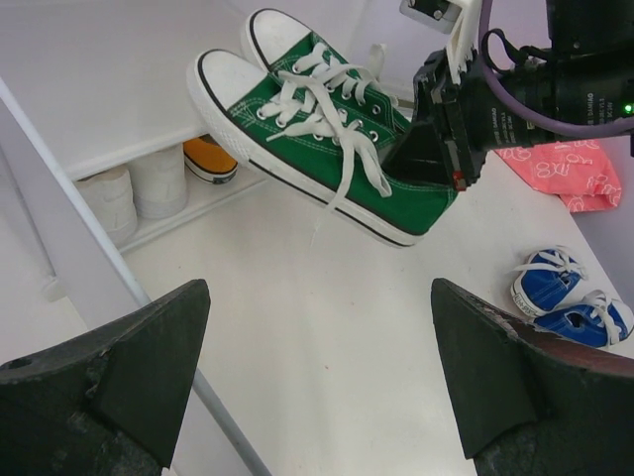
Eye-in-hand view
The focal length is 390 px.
<question>Range to the spot at (314, 127)? Answer in centimeters.</question>
<answer>32.6</answer>
<question>Which has the larger distance to the camera, the spot at (251, 354) or the spot at (170, 395)?</question>
<answer>spot at (251, 354)</answer>
<question>farther from camera: the spot at (445, 21) than the spot at (159, 318)?</question>
<answer>yes</answer>
<question>Depth reading at the spot at (335, 88)? Answer in centimeters.</question>
<answer>36.0</answer>
